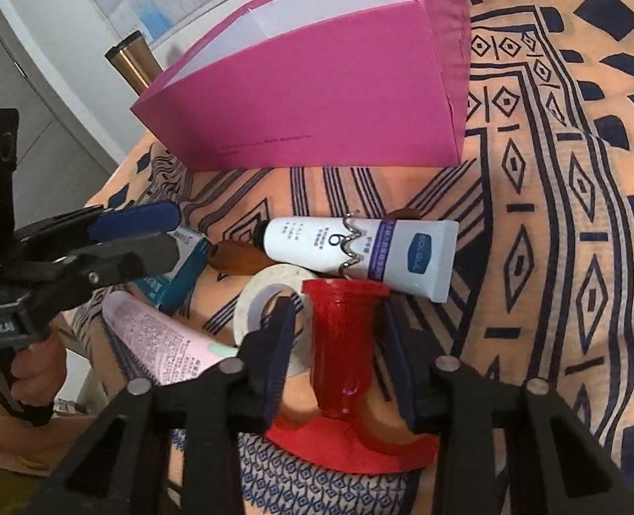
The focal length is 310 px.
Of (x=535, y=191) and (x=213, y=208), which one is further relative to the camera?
(x=213, y=208)

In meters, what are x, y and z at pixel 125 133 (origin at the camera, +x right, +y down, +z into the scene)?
(-0.829, -0.502, 1.066)

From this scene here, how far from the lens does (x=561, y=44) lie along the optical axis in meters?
0.178

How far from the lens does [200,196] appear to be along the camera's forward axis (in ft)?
0.941

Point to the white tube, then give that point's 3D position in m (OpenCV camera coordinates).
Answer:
(362, 248), at (0.020, -0.004, 0.135)

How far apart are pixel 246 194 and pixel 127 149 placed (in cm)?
134.4

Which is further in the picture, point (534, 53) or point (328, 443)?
point (534, 53)

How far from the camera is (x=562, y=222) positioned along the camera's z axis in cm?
11.9

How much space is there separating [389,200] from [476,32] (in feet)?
0.778

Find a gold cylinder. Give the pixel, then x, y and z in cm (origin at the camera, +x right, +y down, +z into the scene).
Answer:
(134, 61), at (-34.8, -34.8, 41.8)

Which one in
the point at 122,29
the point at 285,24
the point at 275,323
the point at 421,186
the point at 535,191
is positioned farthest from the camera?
the point at 122,29

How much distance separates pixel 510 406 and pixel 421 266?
0.235 feet

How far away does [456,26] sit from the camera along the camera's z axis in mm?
150

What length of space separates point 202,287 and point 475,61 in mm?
301

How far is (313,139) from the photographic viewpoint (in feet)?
0.660

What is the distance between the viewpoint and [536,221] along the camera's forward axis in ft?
0.420

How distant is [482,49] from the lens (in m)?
0.218

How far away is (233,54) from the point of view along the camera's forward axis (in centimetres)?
15.1

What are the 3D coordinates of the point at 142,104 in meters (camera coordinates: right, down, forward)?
(-0.166, -0.137, 0.232)
